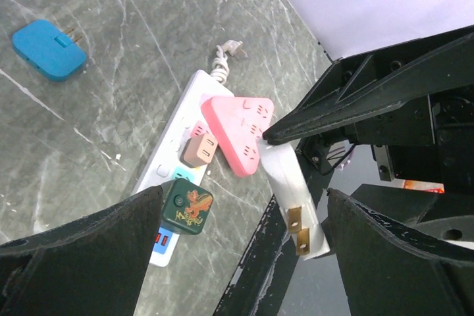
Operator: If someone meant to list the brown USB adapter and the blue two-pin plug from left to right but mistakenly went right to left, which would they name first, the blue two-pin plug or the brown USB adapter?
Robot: The brown USB adapter
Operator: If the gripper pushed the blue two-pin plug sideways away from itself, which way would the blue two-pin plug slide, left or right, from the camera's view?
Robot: Left
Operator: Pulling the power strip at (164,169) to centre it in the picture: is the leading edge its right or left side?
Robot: Right
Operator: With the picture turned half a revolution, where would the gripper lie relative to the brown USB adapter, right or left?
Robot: Left
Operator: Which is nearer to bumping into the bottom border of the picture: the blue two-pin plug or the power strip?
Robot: The power strip
